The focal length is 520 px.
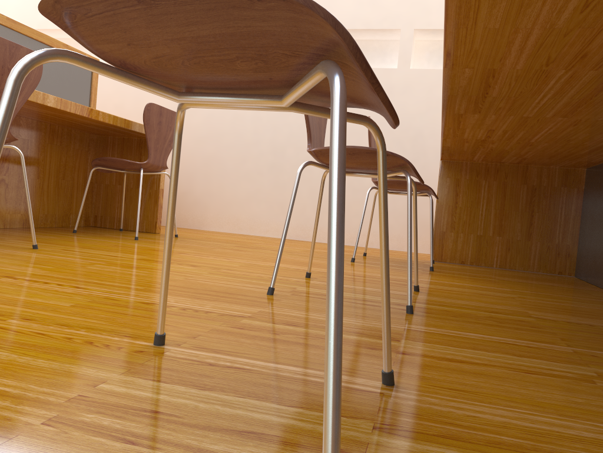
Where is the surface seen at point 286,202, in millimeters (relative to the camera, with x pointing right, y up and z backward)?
(-106, 168, -3686)

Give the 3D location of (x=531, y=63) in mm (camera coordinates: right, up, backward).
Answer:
(455, 322, -1034)

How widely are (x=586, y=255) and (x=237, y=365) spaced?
2.29m

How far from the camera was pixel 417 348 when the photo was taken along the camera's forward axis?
0.94m

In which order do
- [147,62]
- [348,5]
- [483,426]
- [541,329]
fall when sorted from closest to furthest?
1. [147,62]
2. [483,426]
3. [541,329]
4. [348,5]

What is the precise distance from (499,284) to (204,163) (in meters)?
2.43

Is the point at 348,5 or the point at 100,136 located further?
the point at 348,5

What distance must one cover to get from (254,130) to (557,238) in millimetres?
2097

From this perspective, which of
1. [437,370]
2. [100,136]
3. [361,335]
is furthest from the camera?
[100,136]

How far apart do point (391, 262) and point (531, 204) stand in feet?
2.69

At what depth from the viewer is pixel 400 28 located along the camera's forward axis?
3470mm

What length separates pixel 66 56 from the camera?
48 centimetres

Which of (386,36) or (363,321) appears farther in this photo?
(386,36)

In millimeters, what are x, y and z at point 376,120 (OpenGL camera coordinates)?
(506, 716, -3517)

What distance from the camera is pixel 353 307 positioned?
1297 mm

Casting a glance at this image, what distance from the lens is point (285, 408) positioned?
2.00ft

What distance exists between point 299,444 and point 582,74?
96cm

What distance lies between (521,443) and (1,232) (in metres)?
2.40

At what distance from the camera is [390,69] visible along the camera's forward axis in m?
3.49

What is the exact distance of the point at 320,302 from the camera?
1.31 m

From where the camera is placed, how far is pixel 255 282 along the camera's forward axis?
5.11 feet

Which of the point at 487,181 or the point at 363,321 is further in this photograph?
the point at 487,181

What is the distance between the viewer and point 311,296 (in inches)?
55.1
